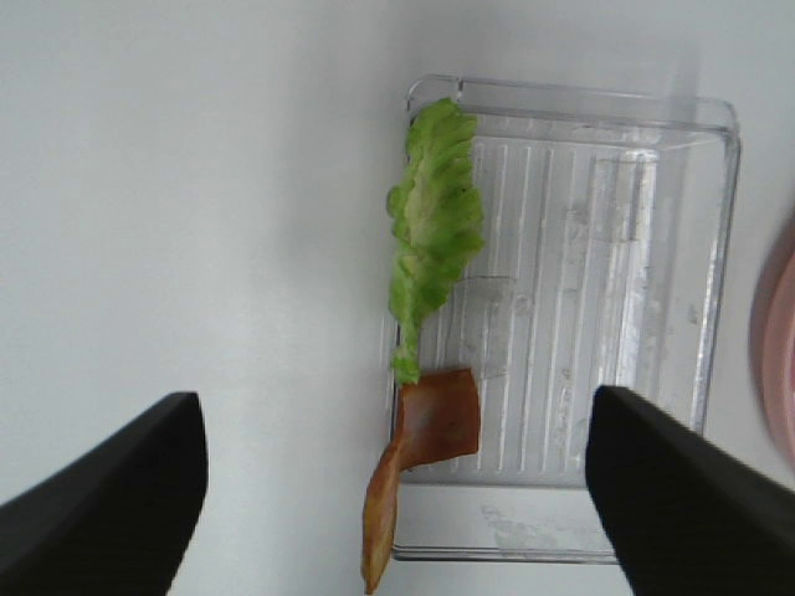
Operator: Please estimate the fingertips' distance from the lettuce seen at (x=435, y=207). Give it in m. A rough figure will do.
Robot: about 0.17 meters
